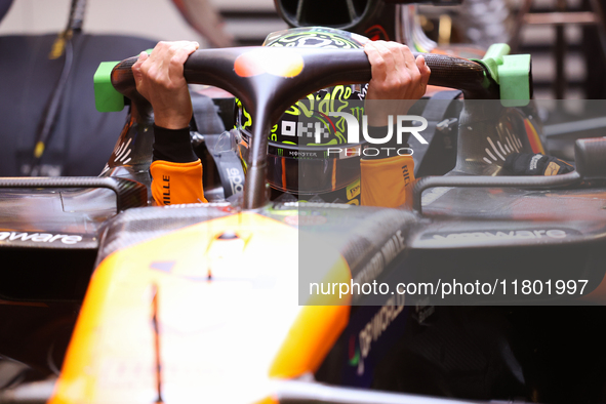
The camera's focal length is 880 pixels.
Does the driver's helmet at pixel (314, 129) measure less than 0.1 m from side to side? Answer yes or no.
No
